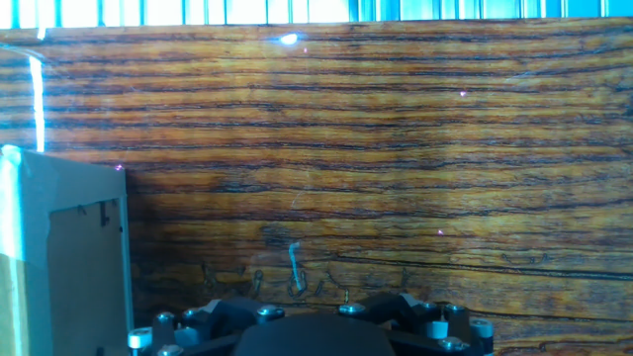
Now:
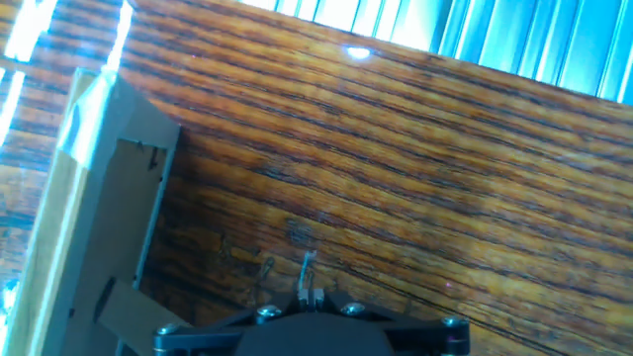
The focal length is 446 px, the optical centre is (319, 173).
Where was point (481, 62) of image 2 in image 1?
[402, 17]
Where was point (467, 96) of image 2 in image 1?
[400, 58]
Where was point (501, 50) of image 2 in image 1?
[419, 0]
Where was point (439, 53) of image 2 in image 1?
[360, 20]
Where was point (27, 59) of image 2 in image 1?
out of view
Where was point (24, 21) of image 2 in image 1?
out of view
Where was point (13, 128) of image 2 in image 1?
out of view
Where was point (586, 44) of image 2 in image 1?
out of view
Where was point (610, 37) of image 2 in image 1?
out of view
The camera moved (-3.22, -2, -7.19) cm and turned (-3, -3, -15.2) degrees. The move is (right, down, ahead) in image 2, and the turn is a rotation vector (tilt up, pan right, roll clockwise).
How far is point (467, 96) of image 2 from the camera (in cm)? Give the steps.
Match in image 1: (400, 58)
Lens distortion: small
With the camera's turn undone = (400, 58) rotated by (3, 3, 15.2) degrees = (457, 61)
Parallax in y = 61 − 96 = -35 px
Pixels from centre = 61 − 173 = -112 px
Depth = (focal length × move down − pixels from centre × move ahead) / parallax = (446 × (-2) − (-112) × (-7.19)) / (-35) = (-892 − 805.28) / (-35) = -1697.28 / (-35) = 48.5 cm
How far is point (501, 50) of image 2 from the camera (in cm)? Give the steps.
Match in image 1: (419, 0)
Lens distortion: small
With the camera's turn undone = (419, 0) rotated by (3, 3, 15.2) degrees = (493, 7)
Parallax in y = 7 − 50 = -43 px
Pixels from centre = 7 − 173 = -166 px
Depth = (focal length × move down − pixels from centre × move ahead) / parallax = (446 × (-2) − (-166) × (-7.19)) / (-43) = (-892 − 1193.54) / (-43) = -2085.54 / (-43) = 48.5 cm
